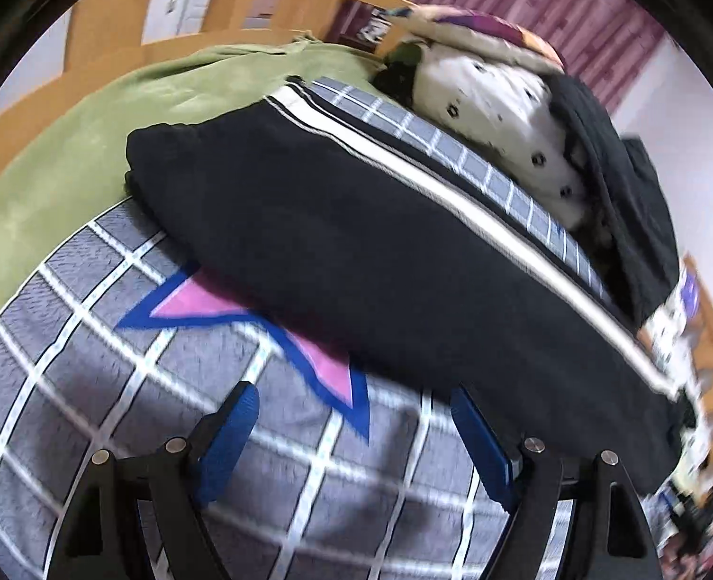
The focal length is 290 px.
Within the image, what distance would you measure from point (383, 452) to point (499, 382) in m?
0.08

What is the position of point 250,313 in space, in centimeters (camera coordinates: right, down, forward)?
(-4.7, 1.0, 12.2)

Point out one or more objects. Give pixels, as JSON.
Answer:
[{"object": "grey checked blanket", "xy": [100, 382]}]

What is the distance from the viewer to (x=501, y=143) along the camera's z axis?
0.39 meters

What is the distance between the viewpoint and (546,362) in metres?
0.17

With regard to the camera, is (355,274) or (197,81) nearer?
(355,274)

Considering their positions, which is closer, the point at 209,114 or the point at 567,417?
the point at 567,417

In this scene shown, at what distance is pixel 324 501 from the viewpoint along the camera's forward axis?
8.8cm

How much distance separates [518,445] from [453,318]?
0.10 m

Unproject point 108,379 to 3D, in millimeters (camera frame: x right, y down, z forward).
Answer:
(-96, 33, 79)

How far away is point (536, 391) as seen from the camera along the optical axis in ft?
0.50

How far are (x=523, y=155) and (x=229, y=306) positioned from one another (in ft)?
1.56

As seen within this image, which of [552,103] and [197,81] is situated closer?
[197,81]

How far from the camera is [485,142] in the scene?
1.352 ft

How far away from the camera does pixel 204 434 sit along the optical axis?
0.07 metres

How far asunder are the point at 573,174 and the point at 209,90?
0.55 meters

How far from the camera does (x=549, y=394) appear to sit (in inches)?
6.09

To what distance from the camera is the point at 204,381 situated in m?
0.10
